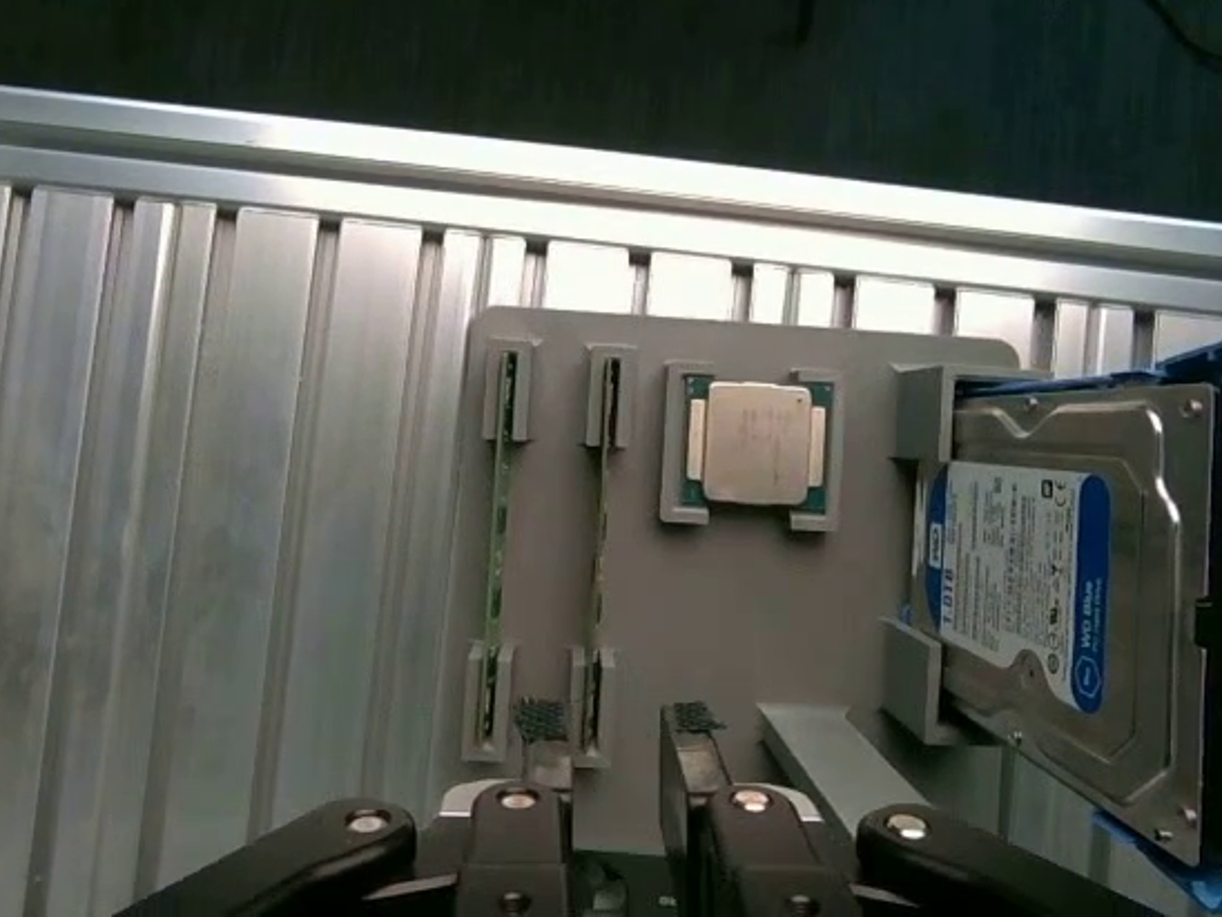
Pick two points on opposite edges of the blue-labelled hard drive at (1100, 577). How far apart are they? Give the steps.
Real span: about 10.4 cm
Edge pixels: (1100, 378), (1100, 806)
Span in the image = 806 - 378 = 428 px
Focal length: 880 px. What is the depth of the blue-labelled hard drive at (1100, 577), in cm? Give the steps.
Depth = focal length * real span / span in the image = 880 * 10.4 / 428 = 21.4 cm
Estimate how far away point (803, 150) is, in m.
1.218
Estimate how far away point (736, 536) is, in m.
0.326
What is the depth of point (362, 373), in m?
0.334
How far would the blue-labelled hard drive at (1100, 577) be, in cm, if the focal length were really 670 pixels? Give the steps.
Depth = focal length * real span / span in the image = 670 * 10.4 / 428 = 16.3 cm
